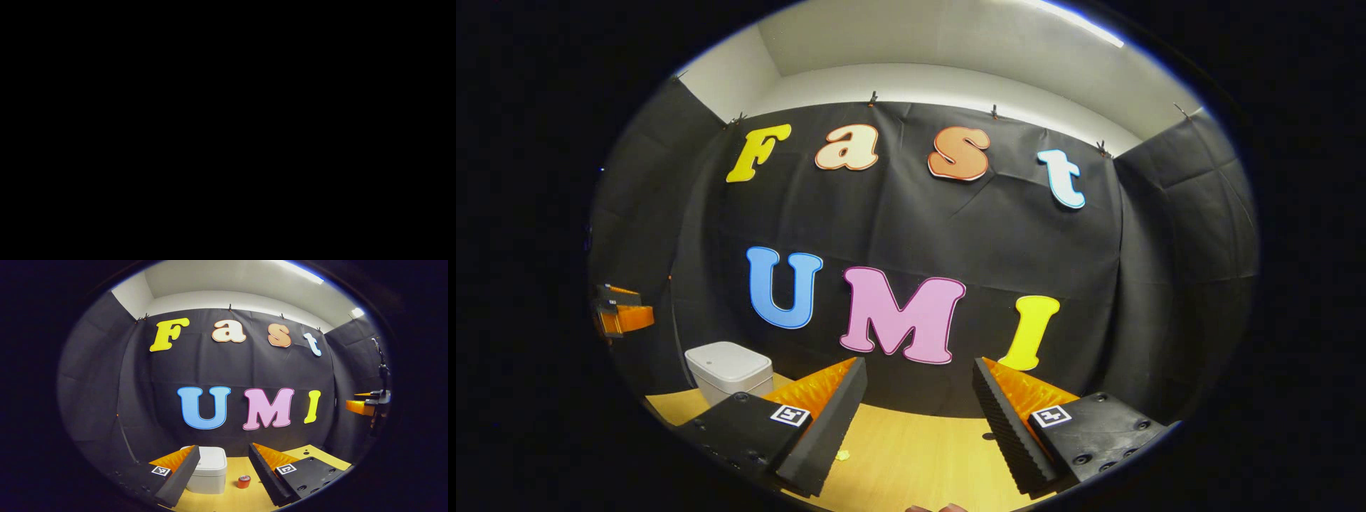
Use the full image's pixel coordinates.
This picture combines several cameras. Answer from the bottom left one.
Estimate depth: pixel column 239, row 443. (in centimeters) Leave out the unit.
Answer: 72.1
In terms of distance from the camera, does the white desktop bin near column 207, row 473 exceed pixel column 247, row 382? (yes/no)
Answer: no
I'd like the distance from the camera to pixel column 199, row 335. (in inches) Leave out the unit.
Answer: 27.3
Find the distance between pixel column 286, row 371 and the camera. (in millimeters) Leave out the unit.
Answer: 698
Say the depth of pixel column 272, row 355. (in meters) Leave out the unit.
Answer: 0.699
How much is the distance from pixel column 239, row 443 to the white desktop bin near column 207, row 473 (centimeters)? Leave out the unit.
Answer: 46.0
